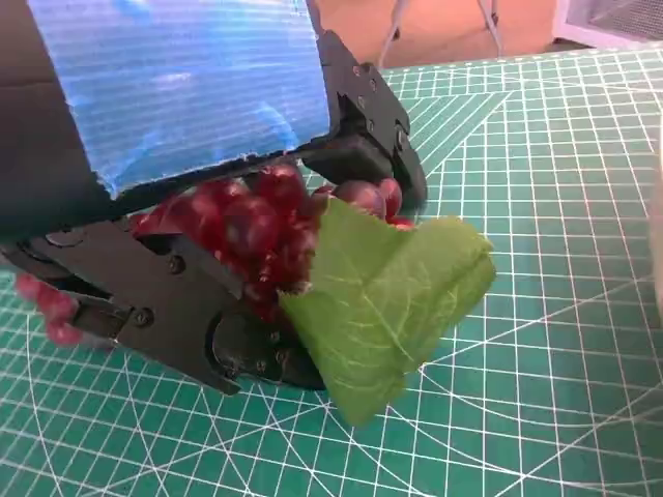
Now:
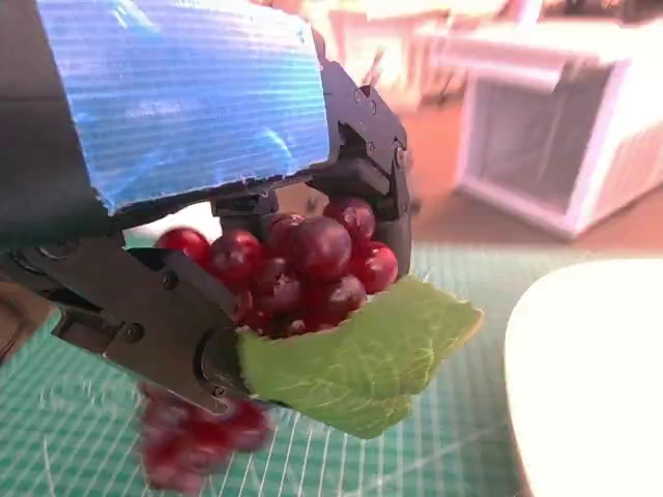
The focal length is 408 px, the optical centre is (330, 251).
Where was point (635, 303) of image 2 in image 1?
out of view
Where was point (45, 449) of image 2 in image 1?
[23, 326]
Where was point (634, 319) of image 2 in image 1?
out of view
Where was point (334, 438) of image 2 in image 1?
hidden
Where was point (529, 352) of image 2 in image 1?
out of view
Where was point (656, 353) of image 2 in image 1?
out of view
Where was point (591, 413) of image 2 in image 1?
out of view
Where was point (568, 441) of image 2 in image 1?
out of view
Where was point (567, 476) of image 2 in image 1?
out of view
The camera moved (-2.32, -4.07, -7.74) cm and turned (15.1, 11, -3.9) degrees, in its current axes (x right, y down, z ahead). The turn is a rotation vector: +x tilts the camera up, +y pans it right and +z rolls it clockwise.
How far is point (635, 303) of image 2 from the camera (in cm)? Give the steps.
Match in image 1: out of view, so can't triangulate
Depth ≈ 26.3 cm
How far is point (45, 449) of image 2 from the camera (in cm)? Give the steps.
Match in image 1: (23, 326)
Lens distortion: small
Without the rotation = (23, 326) rotated by (-15.1, -11, 3.9) degrees = (-173, 443)
Disparity in x = -173 − 45 = -218 px
Pixels from centre = -173 − 330 = -503 px
Depth = (focal length × move right − pixels from centre × move ahead) / disparity = (408 × (-2.32) − (-503) × (-7.74)) / (-218) = (-946.56 − 3893.22) / (-218) = -4839.78 / (-218) = 22.2 cm
